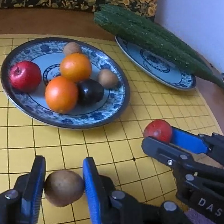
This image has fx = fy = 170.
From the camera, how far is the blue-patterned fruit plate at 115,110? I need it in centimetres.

It's about 18.3 cm away.

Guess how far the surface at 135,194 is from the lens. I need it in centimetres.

Approximately 14.9 cm.

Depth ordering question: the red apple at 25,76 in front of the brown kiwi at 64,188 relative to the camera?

Nope

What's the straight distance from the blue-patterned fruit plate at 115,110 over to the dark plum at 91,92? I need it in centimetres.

3.4 cm

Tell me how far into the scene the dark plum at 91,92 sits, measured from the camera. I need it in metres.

Roughly 0.165 m from the viewpoint.

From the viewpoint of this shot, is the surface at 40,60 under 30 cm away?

Yep

